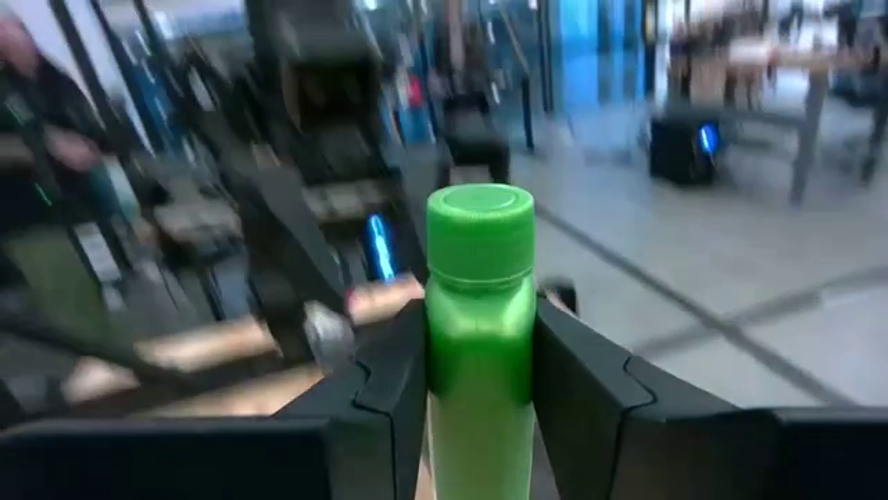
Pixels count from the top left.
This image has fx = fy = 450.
A gripper closing on the cap needs an opening of about 2.1 cm.
